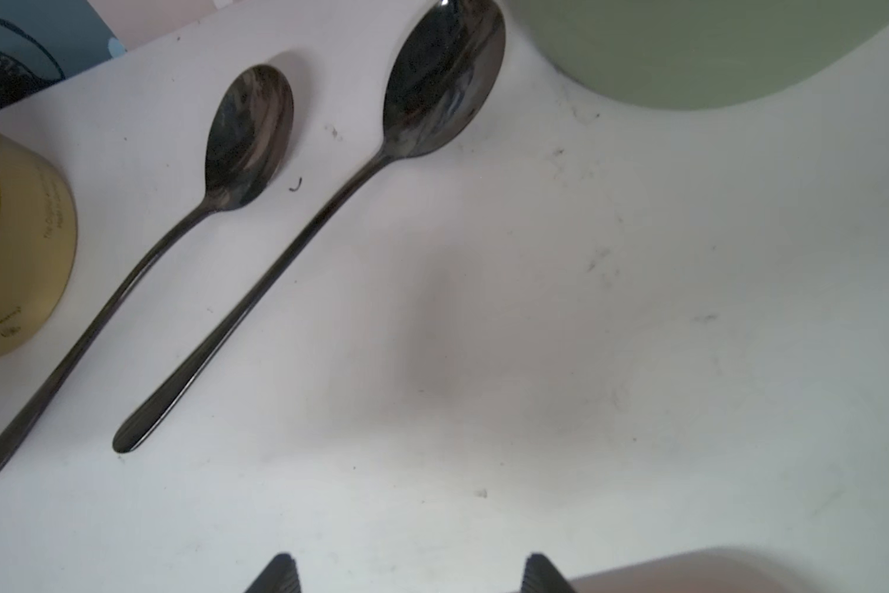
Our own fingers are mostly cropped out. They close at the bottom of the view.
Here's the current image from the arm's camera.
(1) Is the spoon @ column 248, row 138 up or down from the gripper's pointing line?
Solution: It's up in the gripper's frame.
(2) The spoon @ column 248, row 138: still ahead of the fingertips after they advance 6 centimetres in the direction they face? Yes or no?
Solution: yes
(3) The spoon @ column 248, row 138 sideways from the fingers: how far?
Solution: Estimate: 6.5 centimetres to the left.
